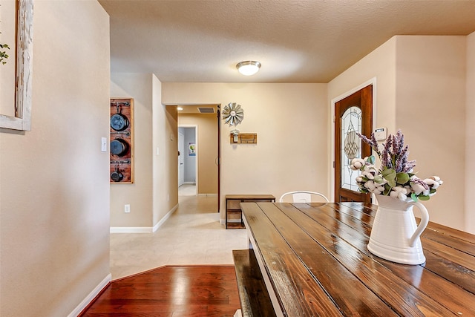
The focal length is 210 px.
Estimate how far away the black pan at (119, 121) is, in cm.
318.9
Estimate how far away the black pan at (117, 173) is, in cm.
319.3
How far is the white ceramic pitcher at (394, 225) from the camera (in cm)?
84.9
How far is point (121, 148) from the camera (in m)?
3.160
